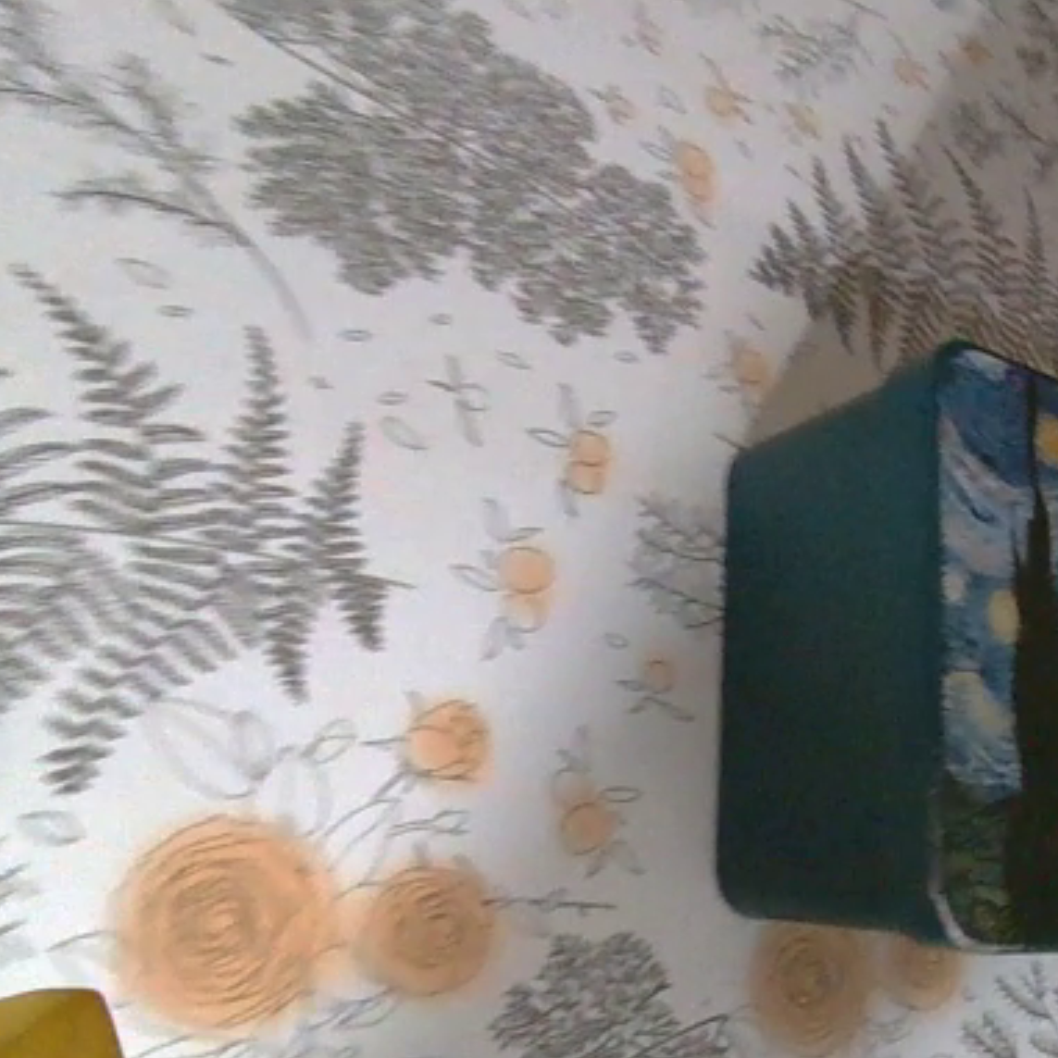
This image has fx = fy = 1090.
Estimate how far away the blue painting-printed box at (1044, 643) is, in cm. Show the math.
True size ≈ 12.6 cm
Edge pixels: (1044, 376), (1044, 948)
Apparent size = 948 − 376 = 572 px
Depth = focal length × true size / apparent size = 1090 × 12.6 / 572 = 24.0 cm
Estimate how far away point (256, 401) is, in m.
0.23
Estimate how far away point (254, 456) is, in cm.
22.3
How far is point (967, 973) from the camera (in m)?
0.31
